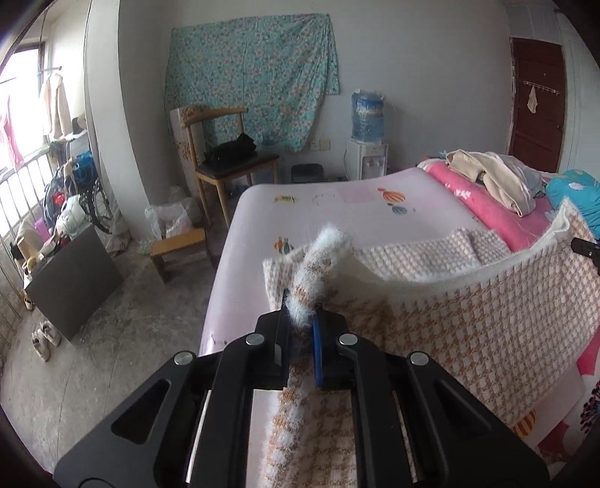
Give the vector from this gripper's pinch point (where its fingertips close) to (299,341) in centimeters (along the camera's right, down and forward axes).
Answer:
(-0.1, 1.0, -3.6)

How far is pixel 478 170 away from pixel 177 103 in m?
1.90

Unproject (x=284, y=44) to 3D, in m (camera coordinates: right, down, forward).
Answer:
(-0.129, -1.432, 1.242)

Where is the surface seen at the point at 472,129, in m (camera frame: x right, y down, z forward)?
(1.798, -1.160, 1.725)

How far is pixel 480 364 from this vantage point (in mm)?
124

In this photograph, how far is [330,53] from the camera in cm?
132.2

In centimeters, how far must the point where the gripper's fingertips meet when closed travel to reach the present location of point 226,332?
21.4

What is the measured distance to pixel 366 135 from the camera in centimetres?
155.5

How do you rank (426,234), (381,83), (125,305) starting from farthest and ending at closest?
(381,83), (125,305), (426,234)

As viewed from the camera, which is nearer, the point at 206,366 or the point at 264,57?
the point at 206,366

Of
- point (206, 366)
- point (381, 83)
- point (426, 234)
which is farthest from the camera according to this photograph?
point (381, 83)

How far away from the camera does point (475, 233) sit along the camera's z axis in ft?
1.21

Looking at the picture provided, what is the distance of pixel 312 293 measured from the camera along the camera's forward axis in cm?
9.7

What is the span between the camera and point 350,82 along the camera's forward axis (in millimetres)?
1472

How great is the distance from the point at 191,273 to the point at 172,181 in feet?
2.68

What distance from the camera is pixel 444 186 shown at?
60.0cm

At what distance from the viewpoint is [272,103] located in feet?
4.96

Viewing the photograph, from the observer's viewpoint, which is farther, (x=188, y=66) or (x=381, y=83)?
(x=381, y=83)

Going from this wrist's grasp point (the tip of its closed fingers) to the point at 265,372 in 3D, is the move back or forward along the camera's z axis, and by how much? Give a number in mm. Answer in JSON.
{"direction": "back", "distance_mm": 65}

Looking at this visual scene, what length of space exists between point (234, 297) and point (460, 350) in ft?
1.01

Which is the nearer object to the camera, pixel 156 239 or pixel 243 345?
pixel 243 345

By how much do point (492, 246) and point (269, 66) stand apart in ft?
5.70

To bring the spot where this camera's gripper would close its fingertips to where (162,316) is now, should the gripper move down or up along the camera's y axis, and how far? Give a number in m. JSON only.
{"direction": "down", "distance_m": 0.310}

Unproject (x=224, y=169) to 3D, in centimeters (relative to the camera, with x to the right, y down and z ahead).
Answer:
(-38.6, -35.0, 106.6)

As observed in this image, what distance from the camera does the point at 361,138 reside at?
1588 mm

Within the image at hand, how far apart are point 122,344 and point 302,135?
5.785ft

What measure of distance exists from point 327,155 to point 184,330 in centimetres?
161.9
